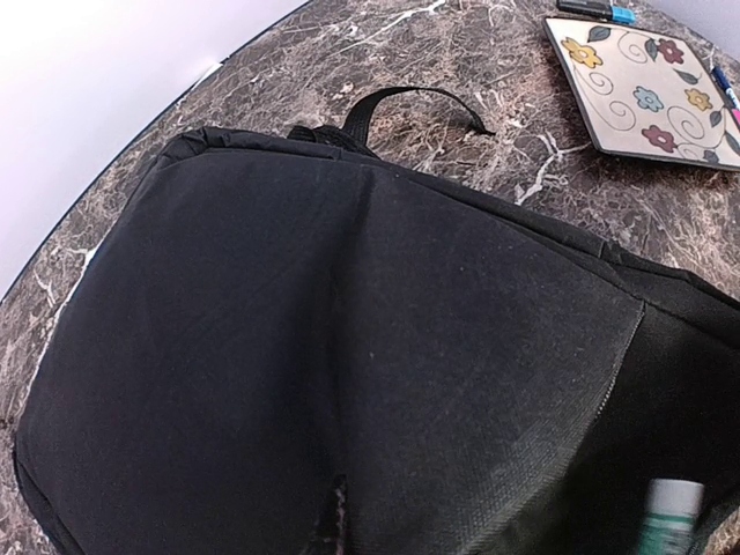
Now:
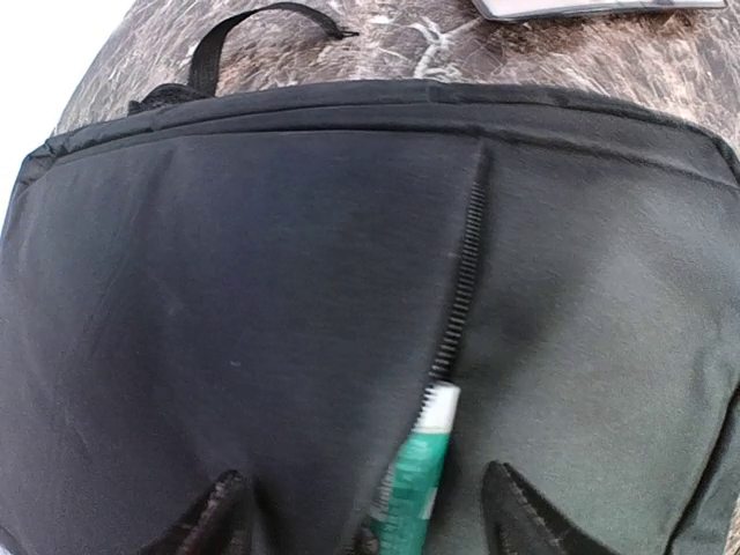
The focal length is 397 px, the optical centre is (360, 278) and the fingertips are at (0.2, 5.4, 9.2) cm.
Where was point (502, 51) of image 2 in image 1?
[599, 175]
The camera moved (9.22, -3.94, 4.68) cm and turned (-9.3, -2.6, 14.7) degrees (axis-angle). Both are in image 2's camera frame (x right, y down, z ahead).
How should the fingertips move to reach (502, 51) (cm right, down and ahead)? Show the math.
Match in image 1: (599, 175)
Lens distortion: too large to triangulate
Depth ≈ 21.1 cm
Right of the camera ≈ 9.0 cm
Down from the camera ≈ -14.3 cm
Offset = (right, down, depth) − fingertips = (9.0, -14.3, 21.1) − (0.2, 5.4, 9.2) = (8.8, -19.7, 11.9) cm
Would the fingertips close on that exact spot? no
